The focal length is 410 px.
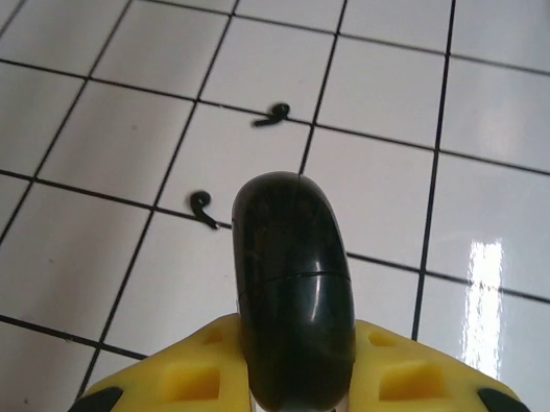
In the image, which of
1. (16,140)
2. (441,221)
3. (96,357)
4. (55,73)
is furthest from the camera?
(55,73)

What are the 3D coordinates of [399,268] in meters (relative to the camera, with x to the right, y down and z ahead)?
(0.087, 0.044, 0.288)

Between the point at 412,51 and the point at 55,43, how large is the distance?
322 millimetres

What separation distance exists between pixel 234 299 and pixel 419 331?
125mm

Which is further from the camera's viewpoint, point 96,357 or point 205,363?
point 96,357

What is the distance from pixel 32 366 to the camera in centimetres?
27.2

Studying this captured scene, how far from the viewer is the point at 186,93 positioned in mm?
348

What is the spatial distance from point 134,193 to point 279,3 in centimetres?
22.4

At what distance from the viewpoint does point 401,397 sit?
0.07m

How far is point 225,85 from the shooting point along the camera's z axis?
1.150ft

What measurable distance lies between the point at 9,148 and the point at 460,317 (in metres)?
0.36

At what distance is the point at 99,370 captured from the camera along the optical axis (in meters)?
0.27

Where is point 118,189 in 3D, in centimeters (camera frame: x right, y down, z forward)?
(-11.9, -1.3, 31.7)

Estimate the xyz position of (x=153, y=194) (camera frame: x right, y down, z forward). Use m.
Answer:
(-0.091, -0.009, 0.315)

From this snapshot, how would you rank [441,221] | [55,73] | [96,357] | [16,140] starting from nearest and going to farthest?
[96,357]
[441,221]
[16,140]
[55,73]

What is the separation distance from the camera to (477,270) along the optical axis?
286 mm

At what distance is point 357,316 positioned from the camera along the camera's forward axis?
0.28m

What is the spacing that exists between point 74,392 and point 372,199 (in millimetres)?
238

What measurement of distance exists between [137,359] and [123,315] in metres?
0.03

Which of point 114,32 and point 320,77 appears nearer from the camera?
point 320,77

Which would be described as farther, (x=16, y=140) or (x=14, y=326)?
(x=16, y=140)

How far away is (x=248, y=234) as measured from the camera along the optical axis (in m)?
0.07

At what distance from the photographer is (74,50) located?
14.52 inches
